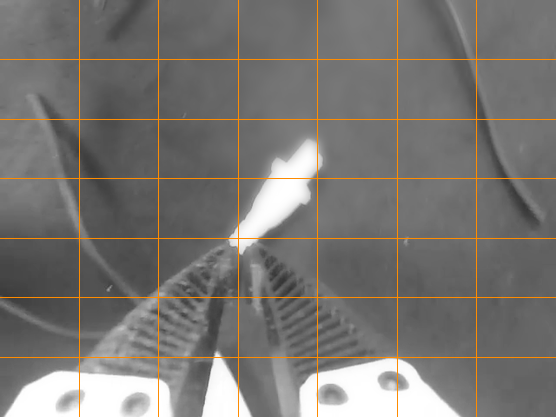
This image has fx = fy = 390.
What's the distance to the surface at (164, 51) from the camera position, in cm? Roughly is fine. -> roughly 17 centimeters
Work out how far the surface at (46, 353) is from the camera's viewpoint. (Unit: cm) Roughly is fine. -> roughly 17 centimeters
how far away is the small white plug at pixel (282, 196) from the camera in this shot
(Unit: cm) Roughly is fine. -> roughly 17 centimeters
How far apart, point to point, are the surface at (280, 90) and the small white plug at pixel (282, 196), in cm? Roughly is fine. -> roughly 5 centimeters
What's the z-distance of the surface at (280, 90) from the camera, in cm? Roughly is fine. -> roughly 17 centimeters
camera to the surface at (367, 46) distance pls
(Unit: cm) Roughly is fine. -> roughly 17 centimeters
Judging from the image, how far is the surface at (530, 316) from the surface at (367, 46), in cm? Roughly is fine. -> roughly 14 centimeters
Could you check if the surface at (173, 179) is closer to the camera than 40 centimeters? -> yes
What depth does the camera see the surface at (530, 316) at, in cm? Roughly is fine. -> roughly 18 centimeters
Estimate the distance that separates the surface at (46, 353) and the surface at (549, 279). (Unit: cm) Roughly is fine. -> roughly 22 centimeters
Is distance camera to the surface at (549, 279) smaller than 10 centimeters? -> no
